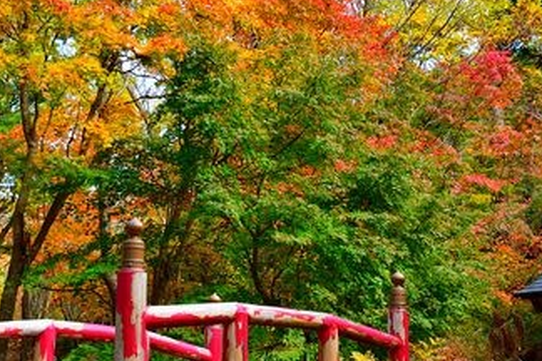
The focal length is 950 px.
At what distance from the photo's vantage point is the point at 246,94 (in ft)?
35.9

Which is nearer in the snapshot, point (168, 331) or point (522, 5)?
point (168, 331)

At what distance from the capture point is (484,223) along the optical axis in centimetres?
1491

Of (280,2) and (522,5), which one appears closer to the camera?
(280,2)

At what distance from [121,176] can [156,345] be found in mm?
4766

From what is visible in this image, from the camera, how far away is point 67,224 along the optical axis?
623 inches

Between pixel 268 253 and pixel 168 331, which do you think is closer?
pixel 268 253

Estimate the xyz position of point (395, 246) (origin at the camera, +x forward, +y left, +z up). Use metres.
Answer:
(10.70, -1.40, -0.74)

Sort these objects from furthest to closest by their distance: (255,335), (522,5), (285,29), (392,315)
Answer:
1. (522,5)
2. (285,29)
3. (255,335)
4. (392,315)

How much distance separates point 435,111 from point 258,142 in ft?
21.9

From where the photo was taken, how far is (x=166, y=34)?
1168 cm

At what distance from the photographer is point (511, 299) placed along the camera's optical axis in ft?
47.3

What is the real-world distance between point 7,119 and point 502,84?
377 inches

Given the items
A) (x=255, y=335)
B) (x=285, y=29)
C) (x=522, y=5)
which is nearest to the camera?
(x=255, y=335)

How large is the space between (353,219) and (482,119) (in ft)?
26.8

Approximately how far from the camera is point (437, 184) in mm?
12843

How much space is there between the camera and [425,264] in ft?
37.0

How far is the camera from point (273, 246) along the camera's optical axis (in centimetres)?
1101

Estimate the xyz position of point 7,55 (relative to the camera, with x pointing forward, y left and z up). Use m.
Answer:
(11.13, 3.02, 1.44)

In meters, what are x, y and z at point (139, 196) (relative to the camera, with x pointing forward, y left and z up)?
(11.34, 1.53, -0.18)

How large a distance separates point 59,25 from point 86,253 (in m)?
2.70

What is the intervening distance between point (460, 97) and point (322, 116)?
7.58m

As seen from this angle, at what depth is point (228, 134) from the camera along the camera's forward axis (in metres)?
10.5
